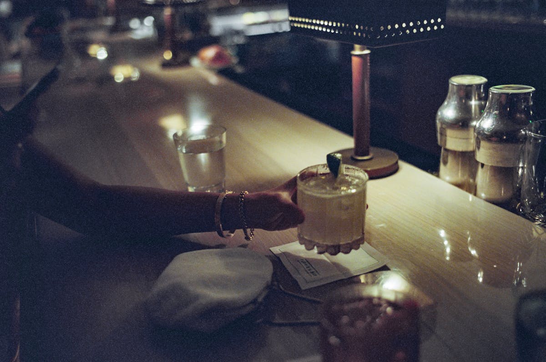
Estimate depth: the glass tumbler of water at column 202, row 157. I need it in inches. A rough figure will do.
Its depth is about 41 in.
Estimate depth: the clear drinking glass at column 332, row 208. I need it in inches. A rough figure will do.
Its depth is about 33 in.
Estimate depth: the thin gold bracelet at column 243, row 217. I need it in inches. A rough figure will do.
Its depth is about 36 in.
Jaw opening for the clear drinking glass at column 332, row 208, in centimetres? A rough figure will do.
Something like 7 cm.
